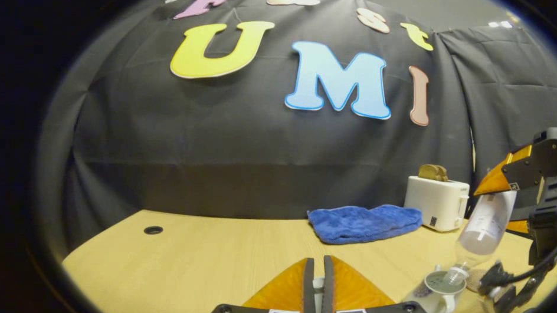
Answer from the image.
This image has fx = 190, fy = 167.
depth to the white toaster near (437, 201) (millimetres) = 427
nearest pick (the blue cloth near (364, 223), the spot at (444, 300)) = spot at (444, 300)
depth of the spot at (353, 165) (millimetres) = 618
camera-to-spot at (184, 272) distance (millimetres) = 261
range the spot at (355, 221) to the spot at (353, 165) (millimetres) = 223
the spot at (348, 59) or the spot at (355, 221) farther away = spot at (348, 59)
real distance the blue cloth near (364, 223) to the white toaster near (437, 201) (millimetres) = 266
the spot at (244, 218) depth (millimetres) = 593
